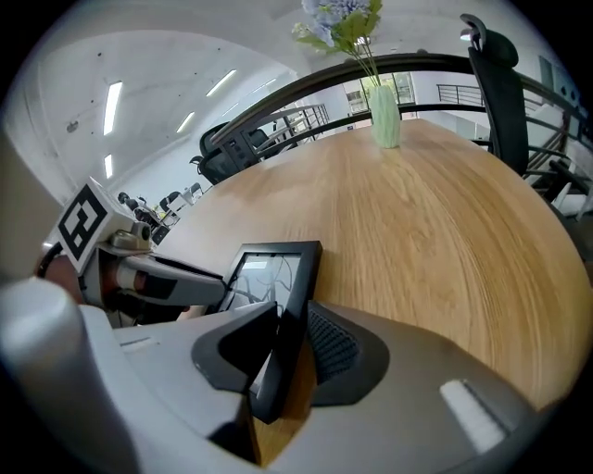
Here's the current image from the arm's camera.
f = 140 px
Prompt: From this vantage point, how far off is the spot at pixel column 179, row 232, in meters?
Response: It's roughly 0.450 m from the lens.

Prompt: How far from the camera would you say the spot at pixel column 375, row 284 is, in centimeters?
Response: Its depth is about 9.8 cm.

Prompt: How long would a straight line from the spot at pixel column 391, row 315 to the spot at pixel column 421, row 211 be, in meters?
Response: 0.109 m or so.

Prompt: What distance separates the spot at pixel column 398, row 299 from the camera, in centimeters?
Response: 8.2 cm from the camera.

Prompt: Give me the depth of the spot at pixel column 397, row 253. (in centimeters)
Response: The depth is 10.5 cm.

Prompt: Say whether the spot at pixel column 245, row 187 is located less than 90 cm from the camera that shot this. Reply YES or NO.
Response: YES

